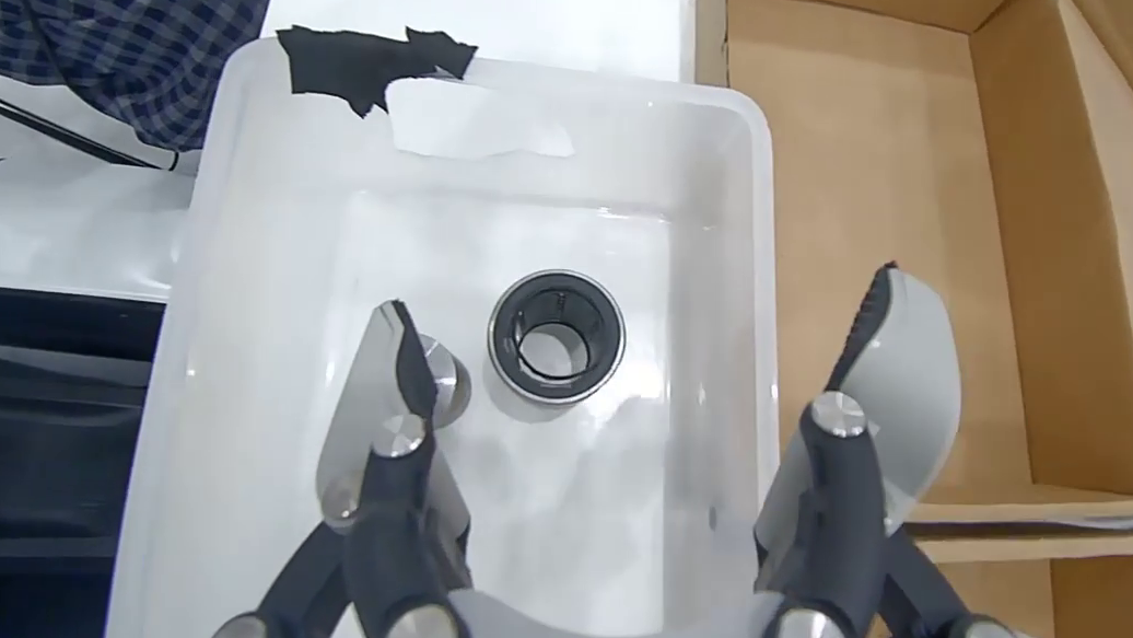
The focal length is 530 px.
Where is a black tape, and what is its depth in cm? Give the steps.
Pixel: (354, 67)
Opposite edges: (290, 70), (464, 74)
Size in the image = √((464 − 290)² + (74 − 70)²) = 174 px
True size ≈ 6.4 cm
Depth = focal length × true size ÷ size in the image = 530 × 6.4 ÷ 174 = 19.5 cm
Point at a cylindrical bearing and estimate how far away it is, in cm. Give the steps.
Pixel: (568, 311)
Opposite edges: (518, 392), (592, 281)
Size in the image = √((592 − 518)² + (392 − 281)²) = 133 px
True size ≈ 5.0 cm
Depth = focal length × true size ÷ size in the image = 530 × 5.0 ÷ 133 = 19.9 cm
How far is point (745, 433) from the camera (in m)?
0.186
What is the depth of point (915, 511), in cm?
20.8
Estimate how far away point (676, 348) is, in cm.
27.7
